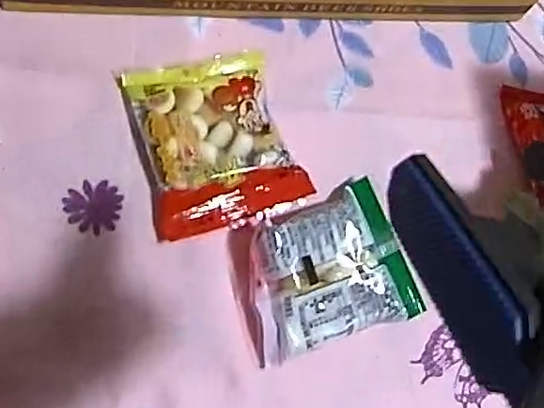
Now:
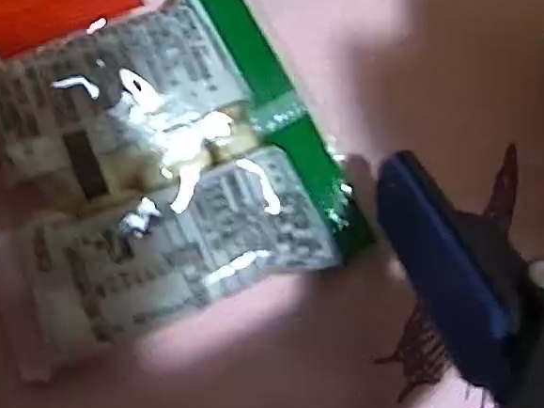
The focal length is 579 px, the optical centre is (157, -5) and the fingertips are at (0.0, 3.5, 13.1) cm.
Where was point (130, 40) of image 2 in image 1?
[329, 216]
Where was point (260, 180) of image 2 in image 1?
[378, 279]
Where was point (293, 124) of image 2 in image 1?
[392, 254]
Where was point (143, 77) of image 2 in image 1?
[334, 232]
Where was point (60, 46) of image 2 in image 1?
[299, 217]
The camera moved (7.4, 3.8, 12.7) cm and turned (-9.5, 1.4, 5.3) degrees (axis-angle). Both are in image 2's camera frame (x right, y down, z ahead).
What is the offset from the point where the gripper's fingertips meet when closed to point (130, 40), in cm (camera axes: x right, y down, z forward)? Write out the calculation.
In image 1: (329, 216)
Lens distortion: too large to triangulate
Depth ~ 11.5 cm
Right of the camera = (x - centre x) * depth / focal length = (130 - 157) * 11.5 / 579 = -0.5 cm
Down from the camera = (y - centre y) * depth / focal length = (40 - (-5)) * 11.5 / 579 = 0.9 cm
Offset = (right, down, depth) - fingertips = (-0.5, 0.9, 11.5) - (0.0, 3.5, 13.1) = (-0.5, -2.6, -1.6) cm
Between the fingers? no
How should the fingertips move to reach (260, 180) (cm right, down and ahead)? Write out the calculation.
In image 1: (378, 279)
Lens distortion: too large to triangulate
Depth ~ 10.6 cm
Right of the camera ~ 2.0 cm
Down from the camera ~ 3.6 cm
Offset = (right, down, depth) - fingertips = (2.0, 3.6, 10.6) - (0.0, 3.5, 13.1) = (2.0, 0.1, -2.5) cm
Between the fingers? yes
